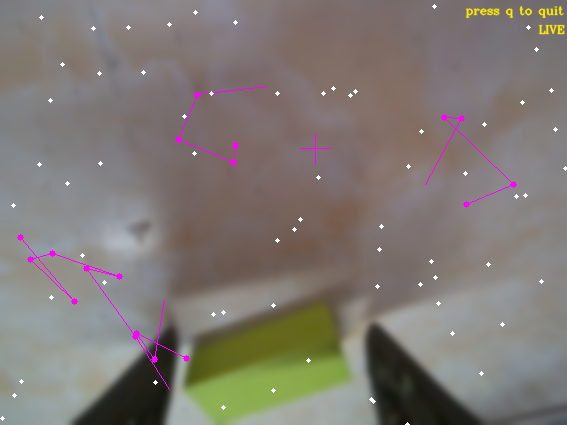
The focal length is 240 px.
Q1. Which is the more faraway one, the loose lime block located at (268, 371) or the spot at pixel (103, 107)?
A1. loose lime block located at (268, 371)

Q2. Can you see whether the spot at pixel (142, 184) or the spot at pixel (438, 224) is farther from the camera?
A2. spot at pixel (438, 224)

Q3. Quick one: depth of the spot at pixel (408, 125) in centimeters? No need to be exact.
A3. 7

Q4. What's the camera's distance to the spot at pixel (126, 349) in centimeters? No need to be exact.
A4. 9

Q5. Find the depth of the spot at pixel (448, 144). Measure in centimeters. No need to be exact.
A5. 8

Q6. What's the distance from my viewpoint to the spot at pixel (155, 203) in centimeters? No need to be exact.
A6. 7

